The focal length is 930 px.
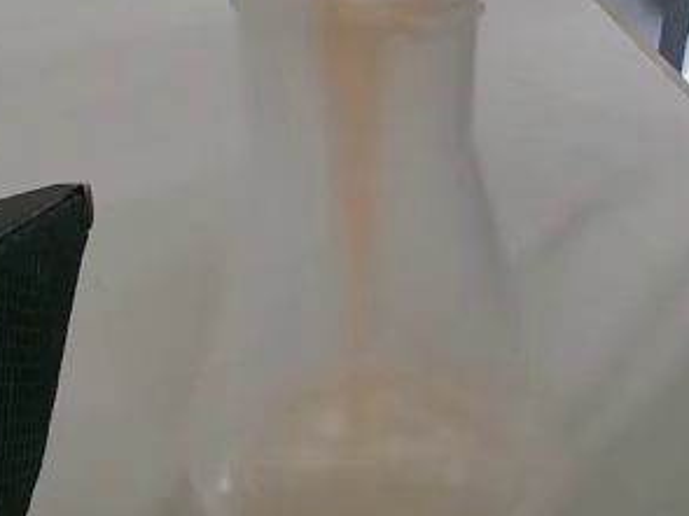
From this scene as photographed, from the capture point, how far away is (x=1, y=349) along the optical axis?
0.245ft

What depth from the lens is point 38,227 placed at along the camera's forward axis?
0.278 ft

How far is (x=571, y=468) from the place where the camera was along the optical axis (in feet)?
0.745

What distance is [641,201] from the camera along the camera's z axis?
1.096ft

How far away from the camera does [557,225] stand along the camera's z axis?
1.051ft

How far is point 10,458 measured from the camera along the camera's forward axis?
77mm

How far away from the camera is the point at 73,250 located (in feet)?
0.314
